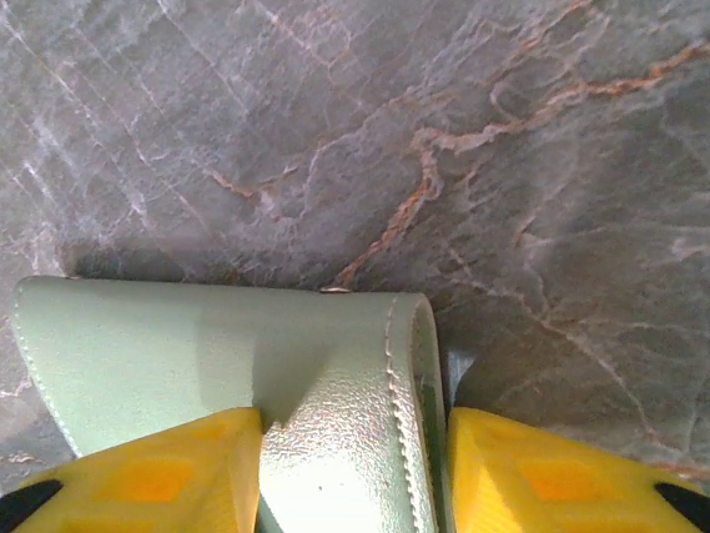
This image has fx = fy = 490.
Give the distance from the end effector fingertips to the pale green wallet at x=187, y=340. 3.9 cm
